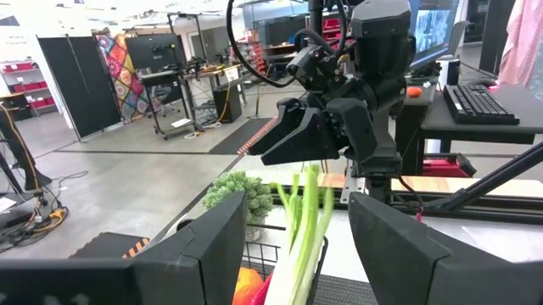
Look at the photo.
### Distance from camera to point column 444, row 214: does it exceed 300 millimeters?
Yes.

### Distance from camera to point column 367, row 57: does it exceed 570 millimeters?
No.

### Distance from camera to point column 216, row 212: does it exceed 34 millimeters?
Yes.

